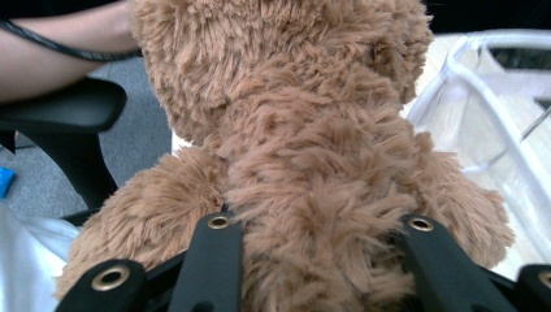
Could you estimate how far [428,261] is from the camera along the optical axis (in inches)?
2.41

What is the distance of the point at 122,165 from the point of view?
1169mm

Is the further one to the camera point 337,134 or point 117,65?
point 117,65

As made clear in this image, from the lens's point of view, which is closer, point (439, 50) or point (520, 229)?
point (520, 229)

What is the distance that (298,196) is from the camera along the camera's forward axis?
0.262ft

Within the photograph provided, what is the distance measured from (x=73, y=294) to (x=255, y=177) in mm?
49

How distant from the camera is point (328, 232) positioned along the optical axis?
76mm

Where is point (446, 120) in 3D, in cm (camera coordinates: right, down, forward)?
(27.2, -5.7, 44.6)

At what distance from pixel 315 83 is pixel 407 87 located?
0.041m

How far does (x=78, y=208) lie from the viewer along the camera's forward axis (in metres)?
1.046

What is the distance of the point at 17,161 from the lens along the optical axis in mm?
1142

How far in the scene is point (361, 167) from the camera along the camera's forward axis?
0.086m

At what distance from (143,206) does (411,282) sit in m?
0.080

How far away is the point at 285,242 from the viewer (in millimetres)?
73

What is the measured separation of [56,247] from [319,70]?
0.394 metres

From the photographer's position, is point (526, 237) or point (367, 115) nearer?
point (367, 115)

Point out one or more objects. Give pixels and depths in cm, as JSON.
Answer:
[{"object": "black chair", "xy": [59, 111], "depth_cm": 36.5}, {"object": "bear", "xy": [312, 130], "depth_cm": 8.7}]

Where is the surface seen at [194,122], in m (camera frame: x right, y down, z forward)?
(-0.032, -0.013, 0.112)
